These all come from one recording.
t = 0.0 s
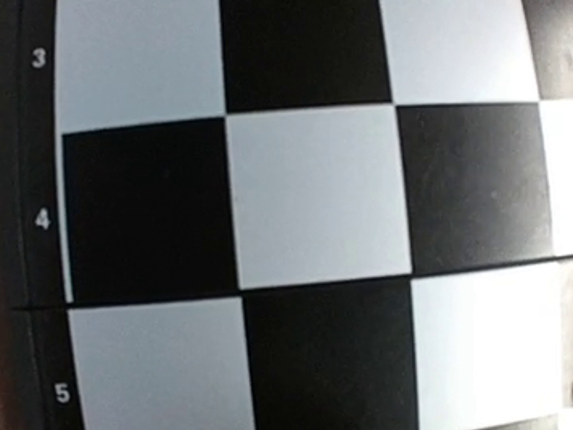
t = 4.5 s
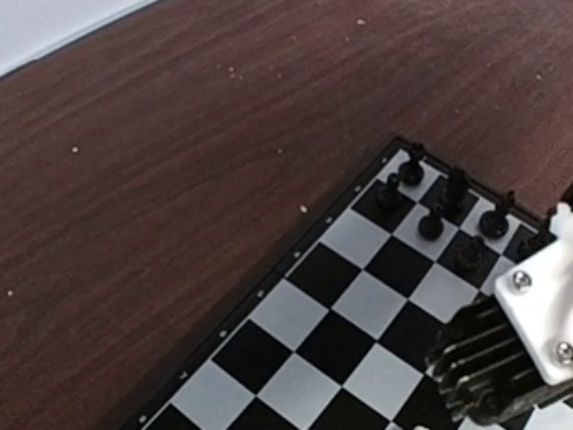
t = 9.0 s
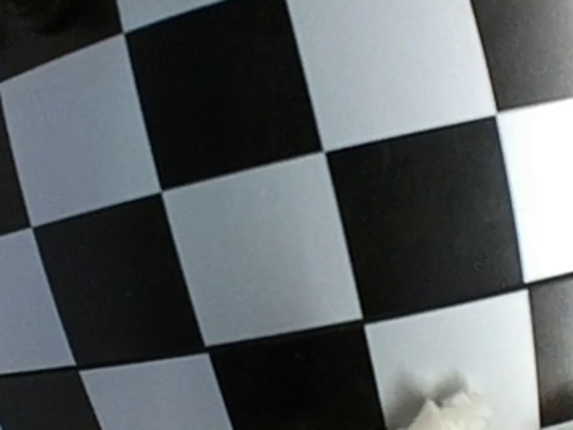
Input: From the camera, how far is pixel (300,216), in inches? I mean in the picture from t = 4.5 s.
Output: Roughly 13.9 inches.
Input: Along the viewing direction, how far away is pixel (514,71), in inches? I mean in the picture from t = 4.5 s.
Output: Roughly 17.8 inches.
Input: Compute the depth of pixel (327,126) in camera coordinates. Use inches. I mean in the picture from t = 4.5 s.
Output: Roughly 15.8 inches.
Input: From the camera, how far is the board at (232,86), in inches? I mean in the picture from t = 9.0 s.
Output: Roughly 3.8 inches.
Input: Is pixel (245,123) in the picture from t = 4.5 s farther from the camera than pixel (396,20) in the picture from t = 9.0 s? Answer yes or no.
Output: Yes.
